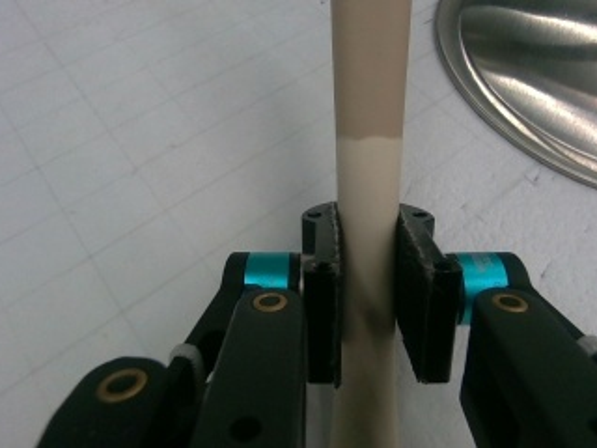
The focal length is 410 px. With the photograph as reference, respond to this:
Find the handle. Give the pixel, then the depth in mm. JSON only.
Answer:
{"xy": [372, 112], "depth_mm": 76}

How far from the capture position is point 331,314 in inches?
2.82

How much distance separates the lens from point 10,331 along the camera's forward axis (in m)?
0.11

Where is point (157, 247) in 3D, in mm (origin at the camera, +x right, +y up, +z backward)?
(-39, -6, -115)

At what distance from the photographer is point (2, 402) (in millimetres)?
98

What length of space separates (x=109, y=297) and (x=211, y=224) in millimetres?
33

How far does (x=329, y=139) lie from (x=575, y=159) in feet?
0.26

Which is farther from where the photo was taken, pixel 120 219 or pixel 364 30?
pixel 120 219

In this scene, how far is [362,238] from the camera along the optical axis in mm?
84

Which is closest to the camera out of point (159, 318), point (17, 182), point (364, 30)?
point (364, 30)

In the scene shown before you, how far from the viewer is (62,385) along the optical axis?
0.10 meters

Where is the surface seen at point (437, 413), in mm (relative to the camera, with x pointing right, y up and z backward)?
(32, -43, -91)

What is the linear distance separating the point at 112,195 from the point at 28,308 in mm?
37

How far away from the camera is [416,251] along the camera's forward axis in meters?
0.07

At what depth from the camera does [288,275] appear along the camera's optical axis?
8.0 cm

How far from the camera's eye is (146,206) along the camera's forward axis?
122 millimetres

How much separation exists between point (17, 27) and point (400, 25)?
0.528ft

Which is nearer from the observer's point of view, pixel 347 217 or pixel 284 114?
pixel 347 217
